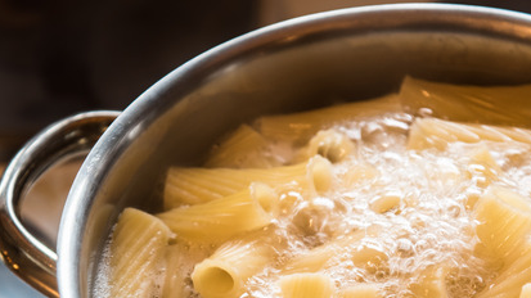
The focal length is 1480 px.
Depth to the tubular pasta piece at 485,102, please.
approximately 17.5 inches
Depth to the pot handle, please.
approximately 15.8 inches
